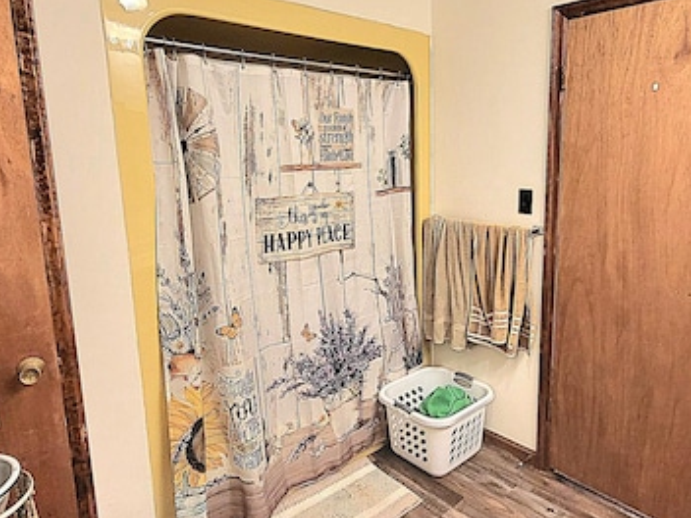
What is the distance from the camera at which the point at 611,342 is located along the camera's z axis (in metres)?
1.95

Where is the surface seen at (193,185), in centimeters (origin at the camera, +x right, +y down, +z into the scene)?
(-51, -26, 180)

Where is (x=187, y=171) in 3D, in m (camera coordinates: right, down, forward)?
(-0.52, -0.30, 1.78)

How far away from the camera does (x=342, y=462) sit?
240 centimetres

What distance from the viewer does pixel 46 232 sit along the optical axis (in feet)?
4.97

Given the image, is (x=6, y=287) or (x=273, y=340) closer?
(x=6, y=287)

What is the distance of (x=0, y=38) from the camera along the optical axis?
4.53ft

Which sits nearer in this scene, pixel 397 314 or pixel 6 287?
pixel 6 287

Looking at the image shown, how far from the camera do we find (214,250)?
1833 millimetres

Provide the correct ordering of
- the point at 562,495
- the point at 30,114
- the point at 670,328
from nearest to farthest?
the point at 30,114 < the point at 670,328 < the point at 562,495

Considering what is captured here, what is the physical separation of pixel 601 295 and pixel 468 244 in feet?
2.05

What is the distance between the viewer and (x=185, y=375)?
183cm

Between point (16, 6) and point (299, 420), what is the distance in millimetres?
1689

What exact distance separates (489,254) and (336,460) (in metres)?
1.17

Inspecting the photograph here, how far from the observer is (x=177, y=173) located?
5.70ft

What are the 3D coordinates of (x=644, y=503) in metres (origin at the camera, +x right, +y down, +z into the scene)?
(1.20, 0.97, 1.96)

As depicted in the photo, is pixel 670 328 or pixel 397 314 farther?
pixel 397 314

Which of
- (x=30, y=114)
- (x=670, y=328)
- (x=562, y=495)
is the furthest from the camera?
(x=562, y=495)

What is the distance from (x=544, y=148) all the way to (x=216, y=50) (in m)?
1.32

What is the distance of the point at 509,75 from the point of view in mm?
2111

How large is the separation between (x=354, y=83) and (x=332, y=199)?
0.50 metres

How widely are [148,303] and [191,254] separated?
8.3 inches

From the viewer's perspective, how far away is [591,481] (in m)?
2.13
